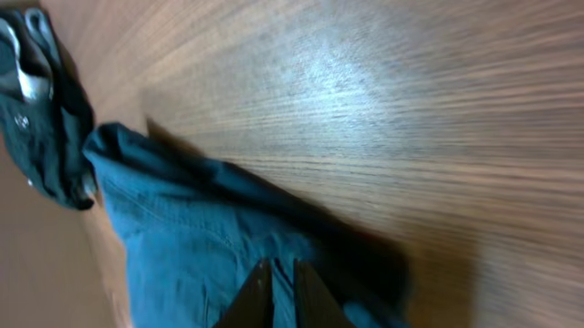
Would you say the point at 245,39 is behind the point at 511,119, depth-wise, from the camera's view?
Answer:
yes
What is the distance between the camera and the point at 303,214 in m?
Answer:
0.132
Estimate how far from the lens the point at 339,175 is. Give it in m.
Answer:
0.115
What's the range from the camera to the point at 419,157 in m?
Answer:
0.091
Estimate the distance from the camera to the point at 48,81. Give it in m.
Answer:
0.368
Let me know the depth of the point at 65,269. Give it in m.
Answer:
0.777
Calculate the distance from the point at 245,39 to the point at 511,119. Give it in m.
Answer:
0.105
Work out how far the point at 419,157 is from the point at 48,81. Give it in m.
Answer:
0.451
